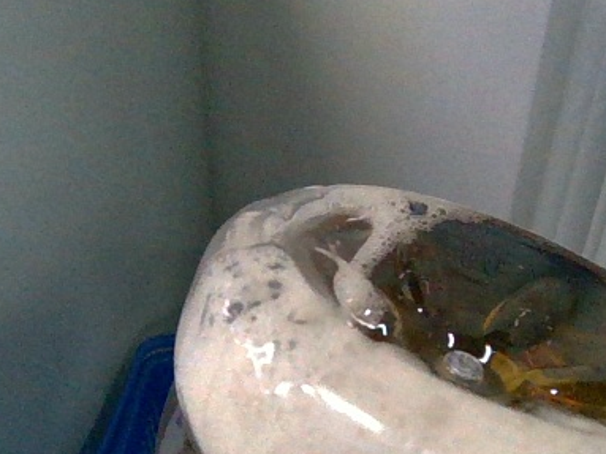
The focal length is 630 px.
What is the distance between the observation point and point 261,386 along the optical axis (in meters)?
0.06

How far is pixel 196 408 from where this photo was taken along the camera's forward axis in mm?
64

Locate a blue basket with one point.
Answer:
[132,429]

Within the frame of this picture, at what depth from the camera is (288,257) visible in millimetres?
71

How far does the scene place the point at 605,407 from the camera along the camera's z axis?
0.222 feet

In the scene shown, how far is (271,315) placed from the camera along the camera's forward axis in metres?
0.07

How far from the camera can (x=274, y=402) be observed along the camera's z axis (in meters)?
0.06

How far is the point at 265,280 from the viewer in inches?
2.66
